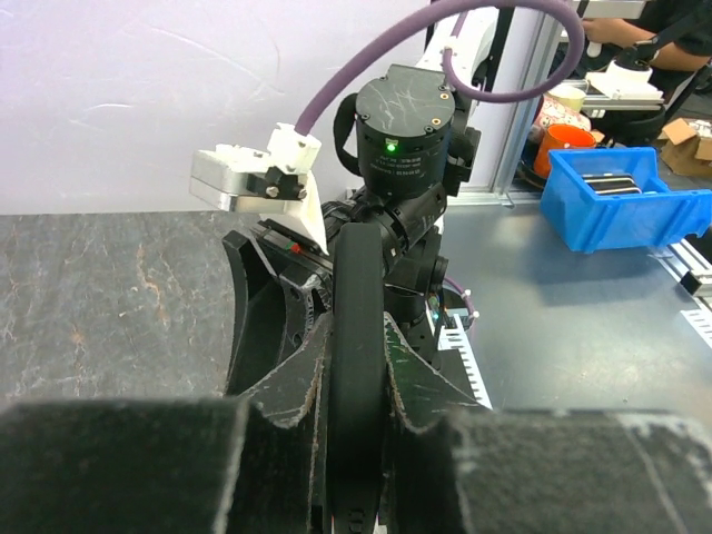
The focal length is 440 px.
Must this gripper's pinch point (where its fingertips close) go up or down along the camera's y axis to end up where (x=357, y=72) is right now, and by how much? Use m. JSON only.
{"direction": "up", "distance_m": 0.103}

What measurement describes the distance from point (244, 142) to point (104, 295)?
322 mm

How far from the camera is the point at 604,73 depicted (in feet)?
4.058

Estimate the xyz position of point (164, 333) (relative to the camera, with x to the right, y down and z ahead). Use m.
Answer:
(-0.255, 0.083, 0.557)

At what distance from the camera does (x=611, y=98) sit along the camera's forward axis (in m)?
1.190

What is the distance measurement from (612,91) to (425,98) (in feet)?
4.004

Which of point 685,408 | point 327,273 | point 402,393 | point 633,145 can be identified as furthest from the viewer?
point 633,145

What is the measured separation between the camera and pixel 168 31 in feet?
1.995

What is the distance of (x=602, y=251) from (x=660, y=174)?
7.900 feet

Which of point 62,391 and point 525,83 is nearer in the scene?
point 62,391

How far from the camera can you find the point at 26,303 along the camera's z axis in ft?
1.897

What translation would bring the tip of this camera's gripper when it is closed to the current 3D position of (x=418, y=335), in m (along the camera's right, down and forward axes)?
(0.074, 0.067, 0.410)

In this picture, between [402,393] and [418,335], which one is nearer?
[402,393]

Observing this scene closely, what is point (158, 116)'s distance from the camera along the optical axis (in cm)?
68.2

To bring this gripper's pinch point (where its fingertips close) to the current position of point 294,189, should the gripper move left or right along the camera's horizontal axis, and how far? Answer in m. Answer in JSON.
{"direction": "left", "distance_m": 0.032}

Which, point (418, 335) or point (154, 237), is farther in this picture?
point (154, 237)

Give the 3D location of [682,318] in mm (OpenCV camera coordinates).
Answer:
(469, 74, 632)

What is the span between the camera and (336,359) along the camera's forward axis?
98mm

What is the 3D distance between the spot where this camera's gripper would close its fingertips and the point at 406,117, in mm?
137

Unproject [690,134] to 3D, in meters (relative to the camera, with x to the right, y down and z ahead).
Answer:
(1.931, -0.792, 2.540)

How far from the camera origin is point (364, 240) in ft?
0.393

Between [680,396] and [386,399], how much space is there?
61.1cm

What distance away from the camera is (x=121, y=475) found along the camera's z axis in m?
0.031

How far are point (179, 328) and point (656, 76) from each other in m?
1.550

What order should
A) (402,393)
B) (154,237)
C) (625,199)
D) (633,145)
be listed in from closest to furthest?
(402,393) < (625,199) < (154,237) < (633,145)

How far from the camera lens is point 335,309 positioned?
107 mm

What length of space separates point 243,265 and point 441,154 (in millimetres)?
137
